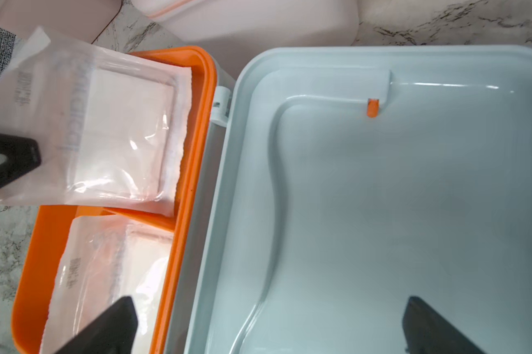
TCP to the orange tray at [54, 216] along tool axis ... 13 centimetres
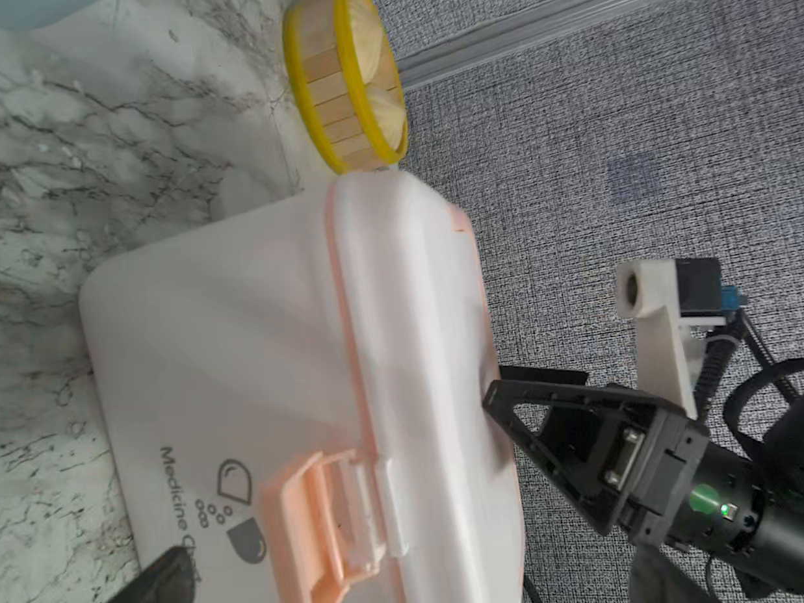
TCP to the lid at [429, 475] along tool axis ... 5 centimetres
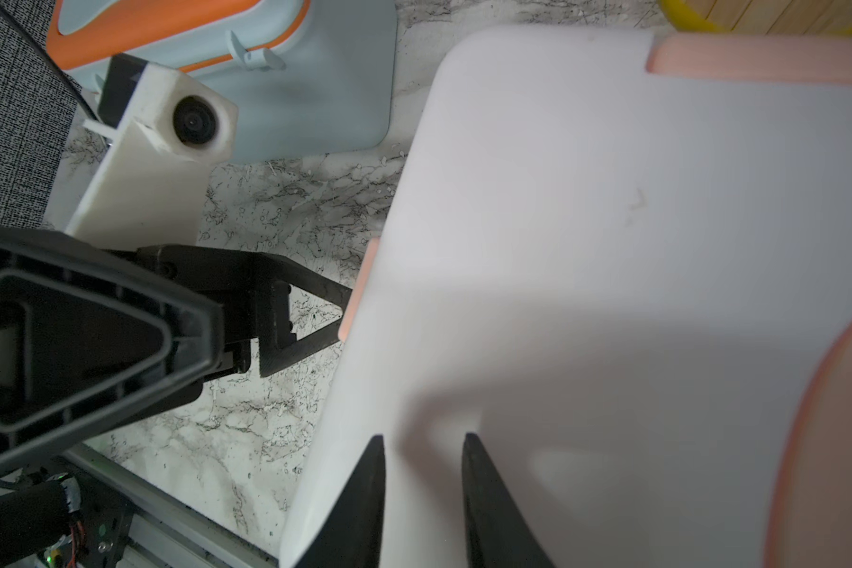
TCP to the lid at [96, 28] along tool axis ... 17 centimetres
